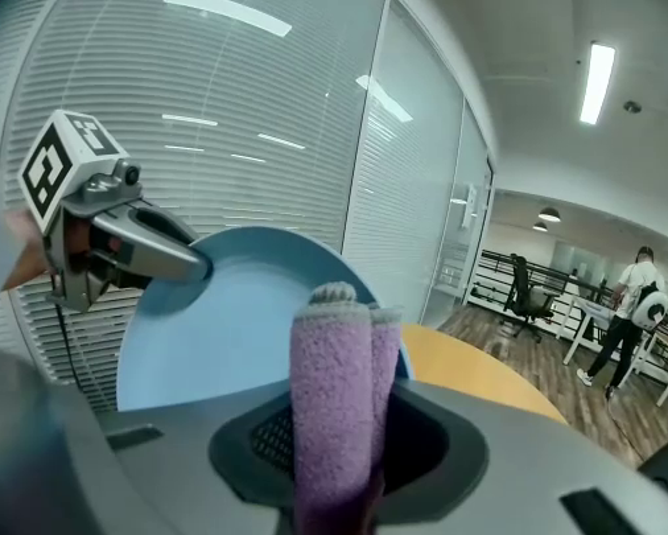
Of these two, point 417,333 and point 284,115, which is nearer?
point 284,115

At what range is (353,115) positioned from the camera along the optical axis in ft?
2.179

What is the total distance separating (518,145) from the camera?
216.5cm

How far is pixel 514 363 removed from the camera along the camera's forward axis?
141.1cm

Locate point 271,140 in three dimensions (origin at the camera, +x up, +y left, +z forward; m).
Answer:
(0.377, 0.192, 0.535)

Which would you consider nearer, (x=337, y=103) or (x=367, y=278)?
(x=337, y=103)

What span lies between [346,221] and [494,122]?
293.0 cm

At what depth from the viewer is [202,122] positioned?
15.97 inches

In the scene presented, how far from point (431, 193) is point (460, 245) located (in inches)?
40.65

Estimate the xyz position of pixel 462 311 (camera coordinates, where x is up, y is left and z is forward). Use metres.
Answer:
(-0.670, -2.003, 2.670)

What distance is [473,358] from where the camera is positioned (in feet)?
1.687

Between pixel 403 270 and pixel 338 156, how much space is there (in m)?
0.777

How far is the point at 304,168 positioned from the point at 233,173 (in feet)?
0.755

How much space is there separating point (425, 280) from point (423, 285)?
1.93 inches

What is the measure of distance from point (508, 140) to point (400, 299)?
351.4 centimetres

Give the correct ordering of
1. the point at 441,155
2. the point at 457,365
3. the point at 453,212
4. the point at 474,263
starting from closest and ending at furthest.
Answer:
the point at 457,365
the point at 441,155
the point at 453,212
the point at 474,263

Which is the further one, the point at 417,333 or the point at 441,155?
the point at 441,155

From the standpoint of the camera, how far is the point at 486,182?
2.286 m

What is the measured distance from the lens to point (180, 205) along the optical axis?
0.438m

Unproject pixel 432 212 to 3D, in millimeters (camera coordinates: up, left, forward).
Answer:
(391, -667, 1243)

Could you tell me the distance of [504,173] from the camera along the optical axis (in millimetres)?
2405

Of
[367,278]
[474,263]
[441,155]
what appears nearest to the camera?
[367,278]

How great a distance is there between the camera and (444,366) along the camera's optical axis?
0.484m
